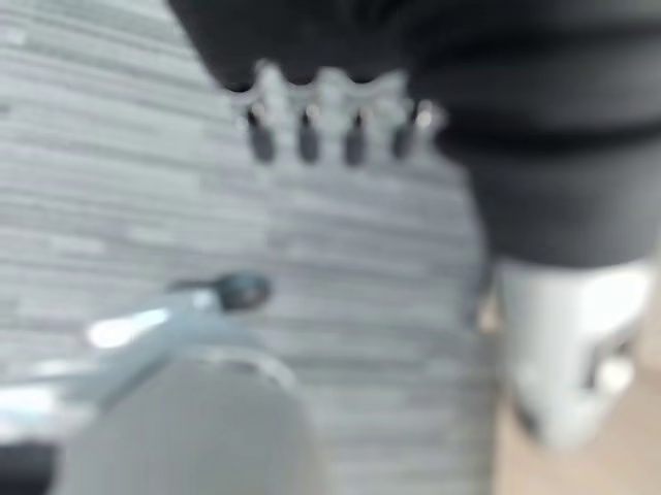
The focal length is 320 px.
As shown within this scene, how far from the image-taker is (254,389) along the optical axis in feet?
0.76

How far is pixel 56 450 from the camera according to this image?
0.15m

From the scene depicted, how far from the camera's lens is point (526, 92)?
0.07 meters

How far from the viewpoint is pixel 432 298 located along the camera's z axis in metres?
0.75

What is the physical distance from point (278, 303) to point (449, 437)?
0.65 m

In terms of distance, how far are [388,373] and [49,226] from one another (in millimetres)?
710

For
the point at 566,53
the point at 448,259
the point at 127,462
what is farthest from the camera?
the point at 448,259

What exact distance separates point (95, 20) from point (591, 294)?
701mm

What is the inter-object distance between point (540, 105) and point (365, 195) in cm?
55.9

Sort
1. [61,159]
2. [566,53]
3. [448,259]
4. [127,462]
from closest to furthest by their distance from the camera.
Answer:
1. [566,53]
2. [127,462]
3. [61,159]
4. [448,259]

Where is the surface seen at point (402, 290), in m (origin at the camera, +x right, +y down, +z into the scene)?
(0.144, 0.054, 0.718)

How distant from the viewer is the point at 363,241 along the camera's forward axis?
2.120 feet

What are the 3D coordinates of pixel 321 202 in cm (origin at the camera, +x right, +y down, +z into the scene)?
(-3.0, -11.8, 59.7)

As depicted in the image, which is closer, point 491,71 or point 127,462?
point 491,71

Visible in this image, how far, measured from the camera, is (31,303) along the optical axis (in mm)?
508

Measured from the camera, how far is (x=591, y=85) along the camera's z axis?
6.5cm

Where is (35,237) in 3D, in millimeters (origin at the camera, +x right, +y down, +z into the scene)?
(-463, -44, 495)

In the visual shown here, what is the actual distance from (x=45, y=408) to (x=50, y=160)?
46.1cm

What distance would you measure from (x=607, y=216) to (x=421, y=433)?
3.006ft

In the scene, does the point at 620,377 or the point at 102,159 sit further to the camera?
the point at 102,159

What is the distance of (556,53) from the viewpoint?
62mm

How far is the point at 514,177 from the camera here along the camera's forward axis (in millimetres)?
88

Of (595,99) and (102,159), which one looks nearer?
(595,99)
